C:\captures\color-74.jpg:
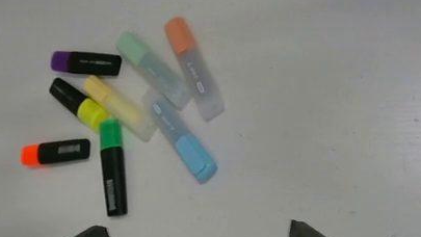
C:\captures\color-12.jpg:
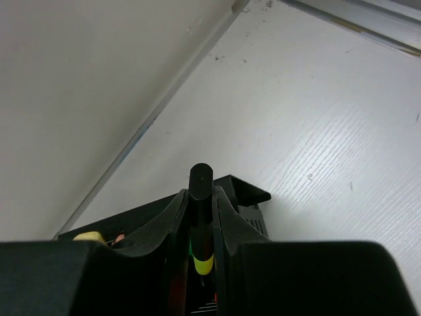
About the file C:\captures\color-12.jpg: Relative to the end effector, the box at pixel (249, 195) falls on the right.
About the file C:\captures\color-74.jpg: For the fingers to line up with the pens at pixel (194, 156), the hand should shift 0.011 meters left.
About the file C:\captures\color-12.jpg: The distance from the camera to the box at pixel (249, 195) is 0.246 meters.
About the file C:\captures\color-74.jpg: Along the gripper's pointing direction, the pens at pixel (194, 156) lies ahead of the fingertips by 0.182 meters.
